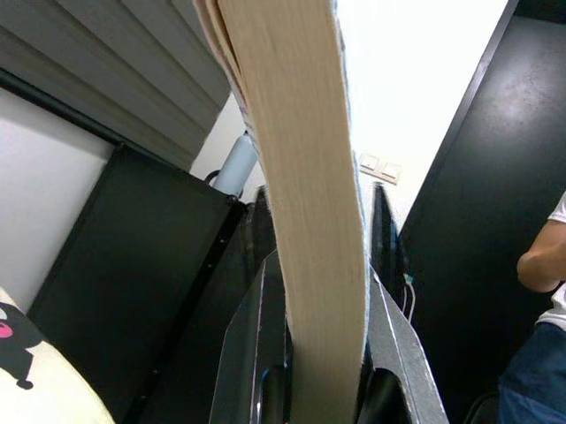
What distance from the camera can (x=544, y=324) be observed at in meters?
0.85

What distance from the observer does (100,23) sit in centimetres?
87.0

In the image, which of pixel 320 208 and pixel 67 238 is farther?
pixel 67 238

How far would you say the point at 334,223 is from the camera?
60mm

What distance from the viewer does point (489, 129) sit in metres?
1.10

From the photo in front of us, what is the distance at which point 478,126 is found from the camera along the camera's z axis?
1.11 metres

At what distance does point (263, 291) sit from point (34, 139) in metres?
1.04

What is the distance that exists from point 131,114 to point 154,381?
748 millimetres

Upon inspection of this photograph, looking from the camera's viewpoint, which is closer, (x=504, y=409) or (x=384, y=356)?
(x=384, y=356)

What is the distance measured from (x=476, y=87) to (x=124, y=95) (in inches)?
41.77

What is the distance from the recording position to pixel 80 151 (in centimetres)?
101.2

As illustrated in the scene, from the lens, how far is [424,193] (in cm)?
111.6

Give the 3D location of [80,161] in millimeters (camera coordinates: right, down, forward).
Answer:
(-579, -142, 1026)

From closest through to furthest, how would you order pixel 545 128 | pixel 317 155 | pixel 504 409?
pixel 317 155
pixel 504 409
pixel 545 128

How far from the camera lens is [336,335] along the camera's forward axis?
6.5cm

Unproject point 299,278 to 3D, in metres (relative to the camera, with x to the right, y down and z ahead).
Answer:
(0.003, 0.012, 0.064)

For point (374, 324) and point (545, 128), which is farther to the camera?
point (545, 128)

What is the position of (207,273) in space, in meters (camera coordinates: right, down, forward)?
(-0.202, 0.167, 0.962)

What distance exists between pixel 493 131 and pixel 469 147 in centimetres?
8.7

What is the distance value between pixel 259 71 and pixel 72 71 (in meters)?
1.00

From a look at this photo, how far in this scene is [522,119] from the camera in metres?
1.08

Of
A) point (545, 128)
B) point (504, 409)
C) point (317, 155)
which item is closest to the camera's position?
point (317, 155)

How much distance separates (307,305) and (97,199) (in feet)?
3.77
